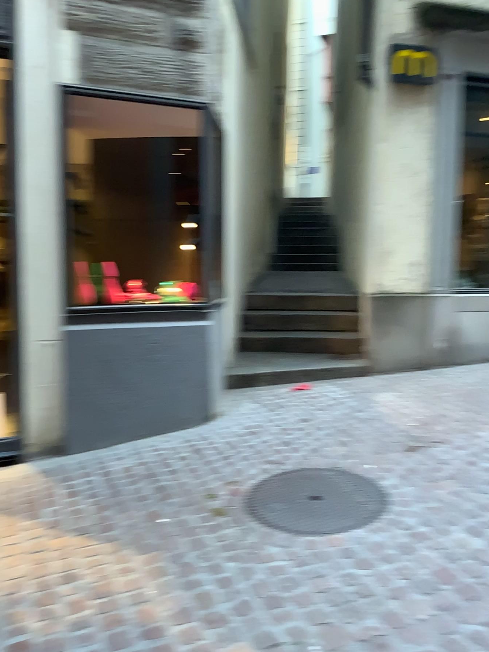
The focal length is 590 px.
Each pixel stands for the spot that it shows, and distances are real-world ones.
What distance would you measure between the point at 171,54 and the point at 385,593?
11.6 feet

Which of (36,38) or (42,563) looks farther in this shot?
(36,38)

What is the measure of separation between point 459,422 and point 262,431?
1.30m

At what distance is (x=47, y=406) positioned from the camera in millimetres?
3853

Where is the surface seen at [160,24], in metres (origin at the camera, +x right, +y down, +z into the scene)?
(-0.57, -2.05, 3.93)

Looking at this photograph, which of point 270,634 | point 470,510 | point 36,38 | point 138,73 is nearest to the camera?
point 270,634

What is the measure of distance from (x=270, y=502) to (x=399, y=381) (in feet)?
7.65

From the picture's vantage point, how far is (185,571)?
240 centimetres

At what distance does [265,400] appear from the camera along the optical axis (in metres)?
4.62

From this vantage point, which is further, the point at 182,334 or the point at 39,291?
the point at 182,334

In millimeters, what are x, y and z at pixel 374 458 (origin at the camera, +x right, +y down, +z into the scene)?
(748, 762, 3377)

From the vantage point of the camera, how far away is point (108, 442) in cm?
399

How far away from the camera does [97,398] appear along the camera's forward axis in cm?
396

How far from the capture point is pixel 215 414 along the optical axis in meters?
4.40

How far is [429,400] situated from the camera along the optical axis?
14.3 ft

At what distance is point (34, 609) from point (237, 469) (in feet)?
4.52

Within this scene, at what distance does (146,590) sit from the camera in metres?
2.29

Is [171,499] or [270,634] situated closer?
[270,634]

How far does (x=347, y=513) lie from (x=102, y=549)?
1128 mm

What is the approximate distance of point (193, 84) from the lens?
4086mm

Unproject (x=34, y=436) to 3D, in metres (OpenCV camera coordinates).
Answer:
(-1.37, 0.72, 3.84)

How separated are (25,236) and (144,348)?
1064mm

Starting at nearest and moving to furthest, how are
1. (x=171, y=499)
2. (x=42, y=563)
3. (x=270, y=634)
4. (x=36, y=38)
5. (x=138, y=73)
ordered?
1. (x=270, y=634)
2. (x=42, y=563)
3. (x=171, y=499)
4. (x=36, y=38)
5. (x=138, y=73)
